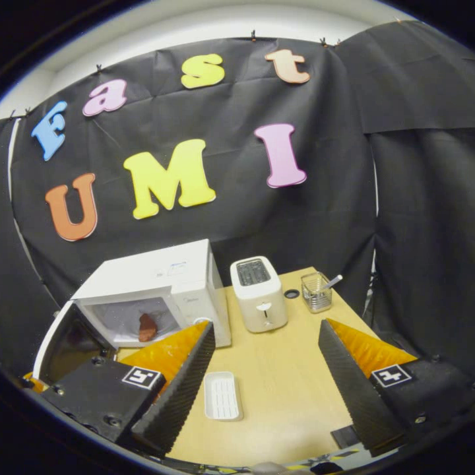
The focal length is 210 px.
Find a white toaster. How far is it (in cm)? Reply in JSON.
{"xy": [257, 285], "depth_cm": 53.7}
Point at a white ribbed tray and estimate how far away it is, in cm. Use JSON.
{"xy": [225, 398], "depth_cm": 33.9}
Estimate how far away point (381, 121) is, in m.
0.686
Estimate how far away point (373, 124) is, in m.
0.741
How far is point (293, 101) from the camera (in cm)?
73.7
